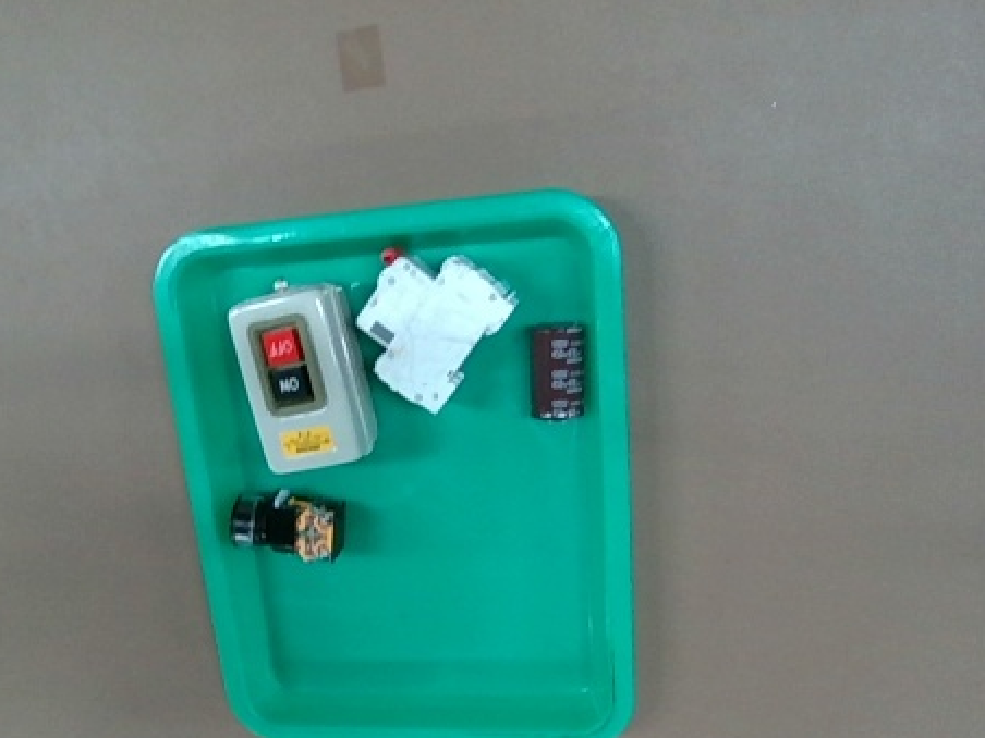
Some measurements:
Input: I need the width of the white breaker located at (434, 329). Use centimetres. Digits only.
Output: 6.1
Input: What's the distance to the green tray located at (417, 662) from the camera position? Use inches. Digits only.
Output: 22.1
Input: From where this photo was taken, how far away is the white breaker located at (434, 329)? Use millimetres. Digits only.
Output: 454
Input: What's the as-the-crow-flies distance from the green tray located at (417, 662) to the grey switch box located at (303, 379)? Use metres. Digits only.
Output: 0.211
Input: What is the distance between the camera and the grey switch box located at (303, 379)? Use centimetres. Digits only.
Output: 46.0
